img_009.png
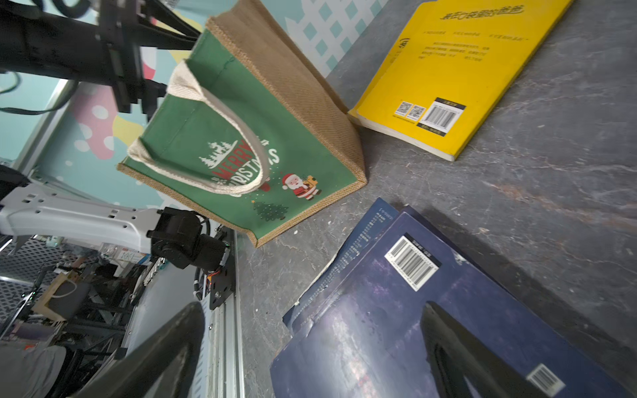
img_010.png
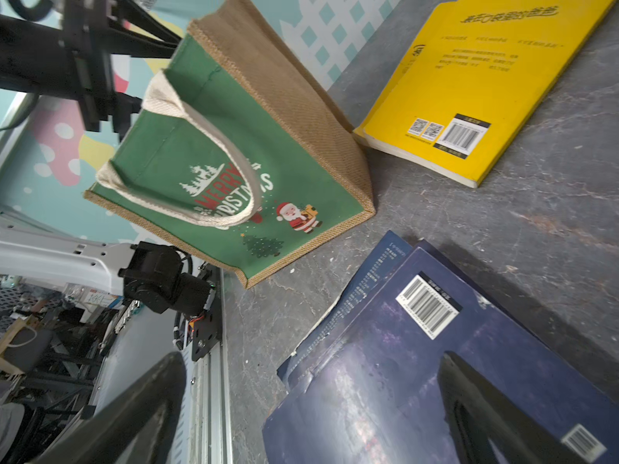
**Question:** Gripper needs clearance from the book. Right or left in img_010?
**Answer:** left

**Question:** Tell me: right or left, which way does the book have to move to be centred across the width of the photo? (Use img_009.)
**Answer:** left

